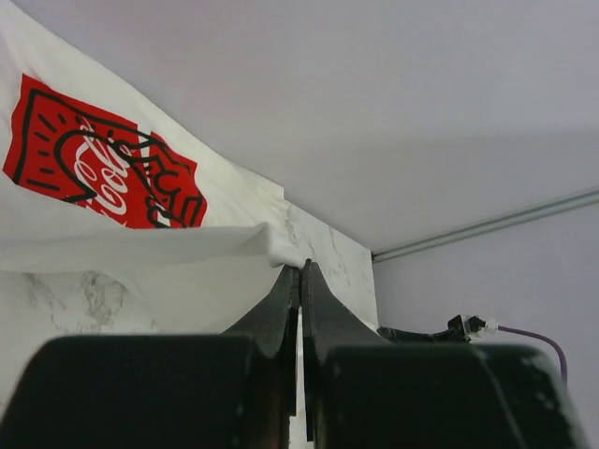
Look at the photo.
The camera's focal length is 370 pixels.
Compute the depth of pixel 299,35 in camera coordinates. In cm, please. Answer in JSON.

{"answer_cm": 44.3}

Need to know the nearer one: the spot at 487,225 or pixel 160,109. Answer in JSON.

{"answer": "pixel 160,109"}

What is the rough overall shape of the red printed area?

Roughly rectangular

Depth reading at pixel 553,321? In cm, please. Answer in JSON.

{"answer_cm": 76.6}

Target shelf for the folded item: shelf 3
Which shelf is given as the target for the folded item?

Shelf 3

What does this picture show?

A dark gripper is over a white cloth with a red printed design, lying on a marble-patterned surface, with a plain grey area beyond it.

